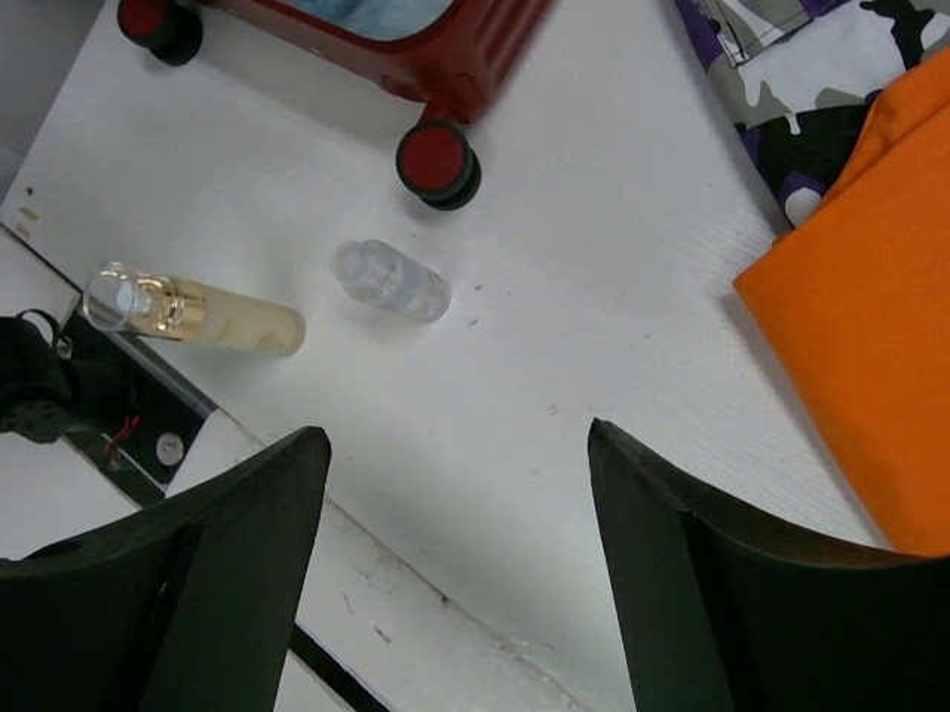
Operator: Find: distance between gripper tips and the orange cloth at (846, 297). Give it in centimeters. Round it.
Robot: About 28 centimeters.
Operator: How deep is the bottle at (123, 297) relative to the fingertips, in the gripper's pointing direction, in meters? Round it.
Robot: About 0.17 meters.
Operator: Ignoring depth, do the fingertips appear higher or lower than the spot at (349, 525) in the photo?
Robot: Higher.
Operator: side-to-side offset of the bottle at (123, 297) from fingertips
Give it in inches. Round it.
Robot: Left 8 inches.
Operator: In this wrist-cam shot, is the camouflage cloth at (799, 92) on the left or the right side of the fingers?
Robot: Right.
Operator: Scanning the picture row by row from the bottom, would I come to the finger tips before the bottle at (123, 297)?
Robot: Yes.
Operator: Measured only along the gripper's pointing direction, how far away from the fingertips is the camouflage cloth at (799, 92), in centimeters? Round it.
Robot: About 27 centimeters.
